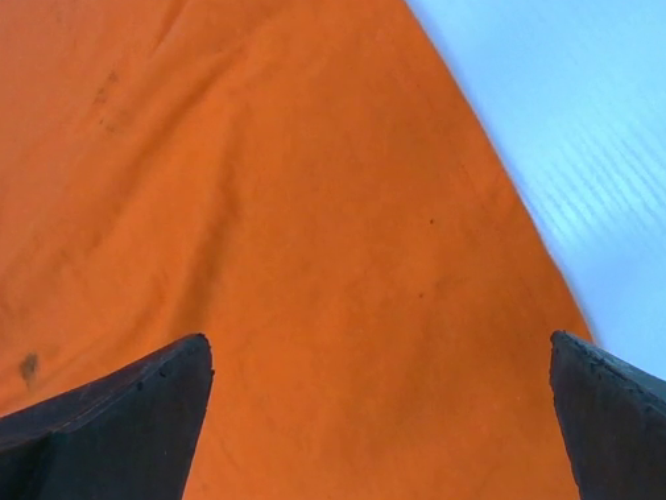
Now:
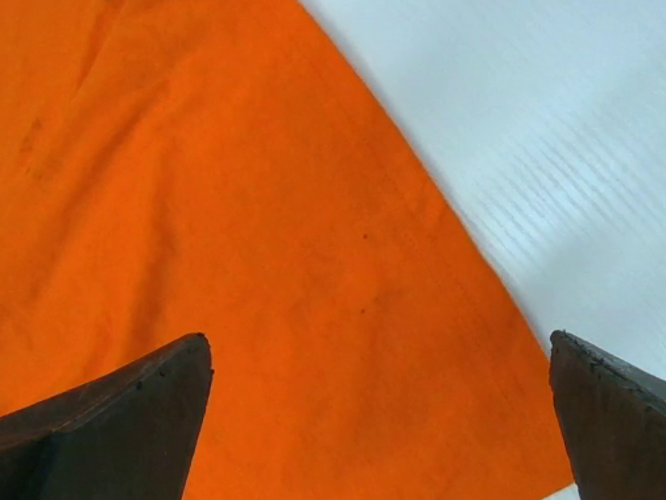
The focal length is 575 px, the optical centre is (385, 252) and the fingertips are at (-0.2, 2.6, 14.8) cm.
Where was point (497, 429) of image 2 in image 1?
[544, 426]
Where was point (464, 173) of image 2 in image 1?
[540, 169]
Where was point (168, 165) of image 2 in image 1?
[239, 130]
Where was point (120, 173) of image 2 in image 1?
[191, 133]
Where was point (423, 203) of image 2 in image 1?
[495, 195]
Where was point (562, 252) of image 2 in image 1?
[630, 258]
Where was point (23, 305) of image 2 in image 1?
[83, 253]
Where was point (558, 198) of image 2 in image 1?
[633, 203]
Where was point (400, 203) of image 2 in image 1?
[470, 192]
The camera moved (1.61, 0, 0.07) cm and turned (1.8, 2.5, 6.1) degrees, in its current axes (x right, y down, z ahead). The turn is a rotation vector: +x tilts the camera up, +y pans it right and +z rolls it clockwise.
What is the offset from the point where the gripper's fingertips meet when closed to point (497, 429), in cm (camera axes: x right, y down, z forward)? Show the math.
Same point in image 1: (544, 426)
Lens distortion: small
With the camera's turn undone = (544, 426) rotated by (-1.8, -2.5, -6.1) degrees = (537, 427)
Disparity in x = 537 - 497 = 40 px
Pixels from centre = 537 - 385 = 152 px
Depth = (focal length * move right - pixels from centre * move ahead) / disparity = (575 * 1.61 - 152 * 0.07) / 40 = (925.75 - 10.64) / 40 = 915.11 / 40 = 22.9 cm
Right of the camera = (x - centre x) * depth / focal length = (497 - 385) * 22.9 / 575 = 4.5 cm
Down from the camera = (y - centre y) * depth / focal length = (429 - 252) * 22.9 / 575 = 7.0 cm
From the fingertips = (right, down, depth) - fingertips = (4.5, 7.0, 22.9) - (-0.2, 2.6, 14.8) = (4.7, 4.4, 8.1) cm
Between the fingers? no
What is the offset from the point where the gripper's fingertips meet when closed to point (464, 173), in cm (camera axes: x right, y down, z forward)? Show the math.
Same point in image 1: (540, 169)
Lens distortion: small
With the camera's turn undone = (540, 169) rotated by (-1.8, -2.5, -6.1) degrees = (504, 174)
Disparity in x = 504 - 464 = 40 px
Pixels from centre = 504 - 385 = 119 px
Depth = (focal length * move right - pixels from centre * move ahead) / disparity = (575 * 1.61 - 119 * 0.07) / 40 = (925.75 - 8.33) / 40 = 917.42 / 40 = 22.9 cm
Right of the camera = (x - centre x) * depth / focal length = (464 - 385) * 22.9 / 575 = 3.1 cm
Down from the camera = (y - centre y) * depth / focal length = (173 - 252) * 22.9 / 575 = -3.1 cm
From the fingertips = (right, down, depth) - fingertips = (3.1, -3.1, 22.9) - (-0.2, 2.6, 14.8) = (3.3, -5.7, 8.1) cm
Between the fingers? no
